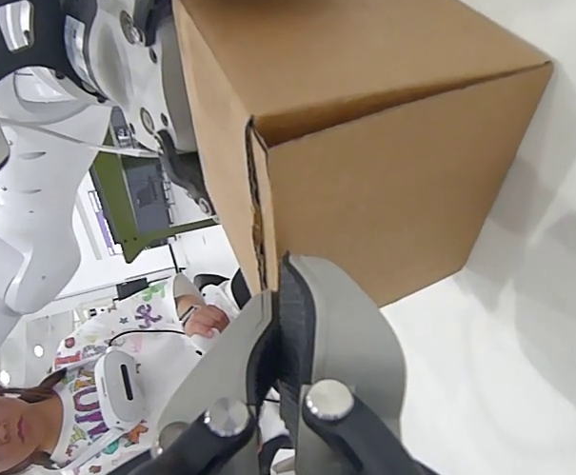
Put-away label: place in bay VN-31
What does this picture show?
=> A gripper holds the edge of a brown cardboard box on a white surface, with another robot arm beside it and a person in a colorful patterned white top in the background.
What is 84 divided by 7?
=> 84 divided by 7 is 12.
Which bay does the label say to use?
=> The label says to use bay VN-31.
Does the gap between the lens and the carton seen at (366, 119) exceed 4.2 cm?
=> Yes
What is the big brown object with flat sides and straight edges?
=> A cardboard box
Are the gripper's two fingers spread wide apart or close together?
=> Close together
